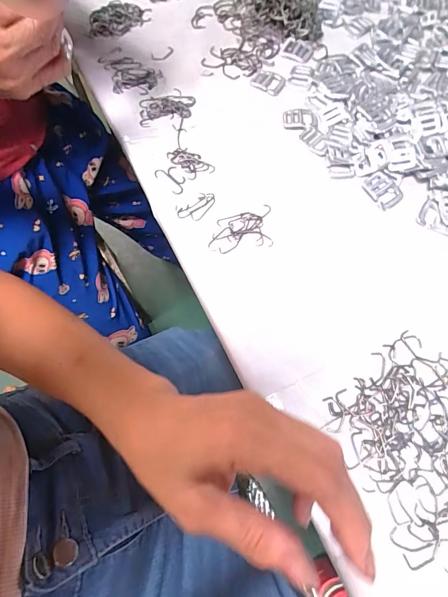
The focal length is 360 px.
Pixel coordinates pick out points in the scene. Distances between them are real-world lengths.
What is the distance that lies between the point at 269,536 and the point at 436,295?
0.324m

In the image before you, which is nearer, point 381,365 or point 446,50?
point 381,365

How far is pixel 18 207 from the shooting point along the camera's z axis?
50.8 centimetres

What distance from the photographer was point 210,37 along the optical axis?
1.825 feet

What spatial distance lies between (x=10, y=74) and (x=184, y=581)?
0.487 meters

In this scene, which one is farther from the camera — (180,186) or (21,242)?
(21,242)

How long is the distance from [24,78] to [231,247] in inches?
9.43

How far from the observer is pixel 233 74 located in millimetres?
524

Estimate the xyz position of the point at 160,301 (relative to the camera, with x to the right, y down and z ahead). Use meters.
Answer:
(-0.246, 0.013, 1.396)

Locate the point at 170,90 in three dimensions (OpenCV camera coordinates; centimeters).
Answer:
(-7.3, -28.4, 48.9)

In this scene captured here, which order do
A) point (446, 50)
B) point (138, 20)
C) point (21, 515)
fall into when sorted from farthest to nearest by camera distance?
point (138, 20)
point (446, 50)
point (21, 515)

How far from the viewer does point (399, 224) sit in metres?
0.421

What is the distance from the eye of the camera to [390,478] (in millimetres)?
319

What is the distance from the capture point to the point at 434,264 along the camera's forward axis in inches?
15.79

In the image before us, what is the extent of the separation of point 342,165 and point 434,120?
0.128 meters

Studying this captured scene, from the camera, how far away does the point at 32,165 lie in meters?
0.523

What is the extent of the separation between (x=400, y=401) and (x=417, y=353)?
0.052 metres

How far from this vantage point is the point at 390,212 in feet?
1.399

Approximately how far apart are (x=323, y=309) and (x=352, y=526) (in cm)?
24.9

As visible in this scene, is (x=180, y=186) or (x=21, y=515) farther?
(x=180, y=186)

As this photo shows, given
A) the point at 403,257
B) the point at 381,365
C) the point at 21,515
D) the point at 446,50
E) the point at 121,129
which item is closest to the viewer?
the point at 21,515

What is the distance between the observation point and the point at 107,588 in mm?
276

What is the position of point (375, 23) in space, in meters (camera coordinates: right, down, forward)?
(0.237, -0.429, 0.560)
